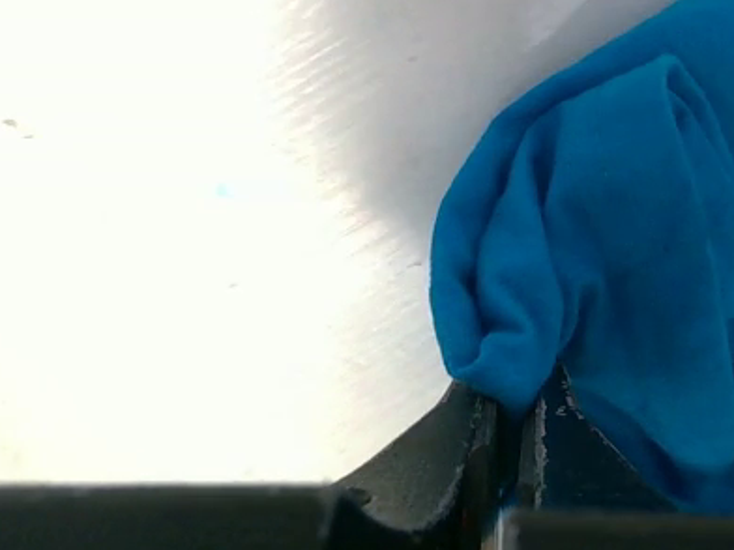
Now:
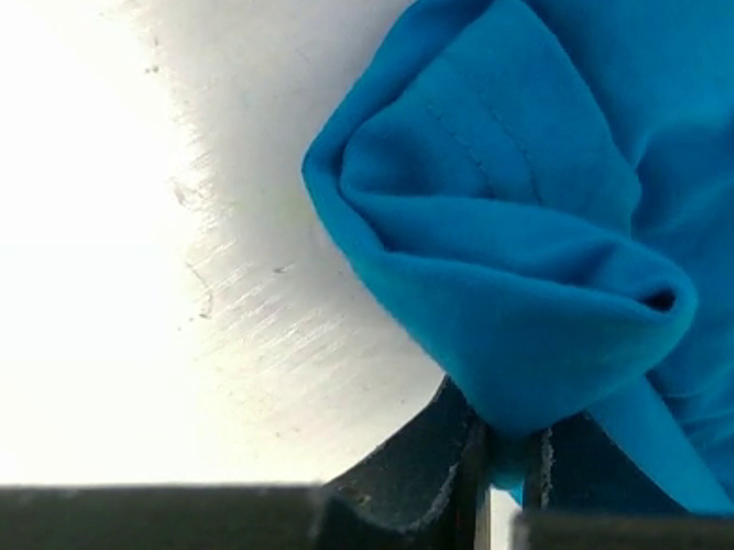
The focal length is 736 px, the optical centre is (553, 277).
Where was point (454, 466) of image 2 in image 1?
on the gripper
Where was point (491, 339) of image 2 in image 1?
moved
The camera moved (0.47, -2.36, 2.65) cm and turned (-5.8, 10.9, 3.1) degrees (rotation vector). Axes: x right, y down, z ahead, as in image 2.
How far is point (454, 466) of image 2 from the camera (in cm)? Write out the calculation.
In image 1: it moves with the camera, so can't triangulate
Depth ≈ 8.5 cm
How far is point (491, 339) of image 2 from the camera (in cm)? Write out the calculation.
In image 1: it moved, so can't triangulate
Depth ≈ 10.8 cm
